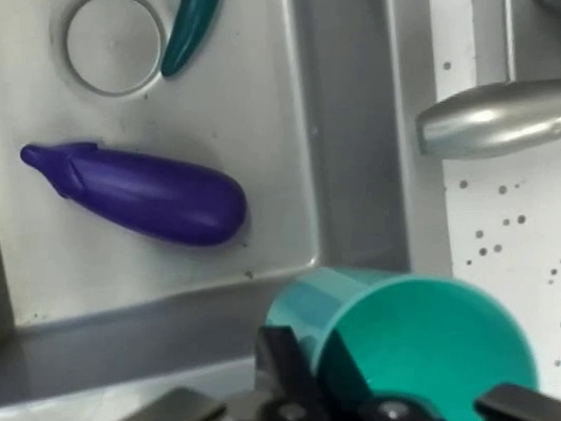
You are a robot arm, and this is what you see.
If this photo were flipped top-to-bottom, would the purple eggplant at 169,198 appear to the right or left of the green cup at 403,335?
Left.
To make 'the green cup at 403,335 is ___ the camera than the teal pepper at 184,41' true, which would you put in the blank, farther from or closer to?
Closer to.
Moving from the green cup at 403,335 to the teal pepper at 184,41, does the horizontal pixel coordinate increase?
No.
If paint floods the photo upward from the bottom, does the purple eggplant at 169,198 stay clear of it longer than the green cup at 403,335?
Yes.
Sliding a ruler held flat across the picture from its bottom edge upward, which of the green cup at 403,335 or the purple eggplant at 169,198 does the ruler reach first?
The green cup.
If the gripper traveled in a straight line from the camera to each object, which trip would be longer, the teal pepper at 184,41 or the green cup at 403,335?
The teal pepper.
